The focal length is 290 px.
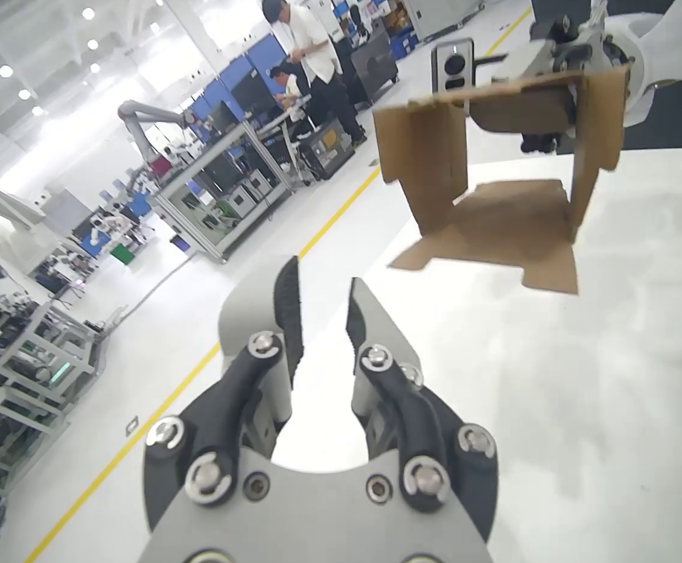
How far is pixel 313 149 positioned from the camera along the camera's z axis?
2898mm

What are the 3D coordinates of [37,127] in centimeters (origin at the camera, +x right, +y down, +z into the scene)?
(-638.0, -327.4, 516.7)

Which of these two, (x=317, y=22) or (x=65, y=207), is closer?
(x=317, y=22)

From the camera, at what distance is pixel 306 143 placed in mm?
2880

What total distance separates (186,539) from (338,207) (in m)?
2.492

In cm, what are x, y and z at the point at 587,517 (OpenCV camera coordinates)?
(21.6, 20.5, 23.8)

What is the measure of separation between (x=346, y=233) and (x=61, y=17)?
763.2 centimetres

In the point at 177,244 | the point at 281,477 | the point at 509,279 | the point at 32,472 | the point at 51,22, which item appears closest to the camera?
the point at 281,477

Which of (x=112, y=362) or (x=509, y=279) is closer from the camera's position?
(x=509, y=279)

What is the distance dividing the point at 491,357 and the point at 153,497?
405 mm

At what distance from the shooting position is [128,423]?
192.7cm

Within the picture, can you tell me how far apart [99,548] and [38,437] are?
2224 millimetres

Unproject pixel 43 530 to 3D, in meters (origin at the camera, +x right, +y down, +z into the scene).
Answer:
(-2.085, 1.761, 1.605)

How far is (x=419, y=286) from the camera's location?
52.8cm

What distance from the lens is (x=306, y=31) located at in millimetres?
2504

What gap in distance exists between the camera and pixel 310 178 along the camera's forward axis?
3196 mm

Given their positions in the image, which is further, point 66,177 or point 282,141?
point 66,177

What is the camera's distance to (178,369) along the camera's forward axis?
203.3 cm

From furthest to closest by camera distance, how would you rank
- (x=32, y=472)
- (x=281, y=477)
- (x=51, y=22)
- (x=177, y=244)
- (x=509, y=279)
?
(x=51, y=22) → (x=177, y=244) → (x=32, y=472) → (x=509, y=279) → (x=281, y=477)

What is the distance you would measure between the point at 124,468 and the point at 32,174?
728.6 cm

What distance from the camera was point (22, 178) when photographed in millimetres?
5227

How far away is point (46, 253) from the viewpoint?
5451mm

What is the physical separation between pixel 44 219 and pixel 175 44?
4.767 meters
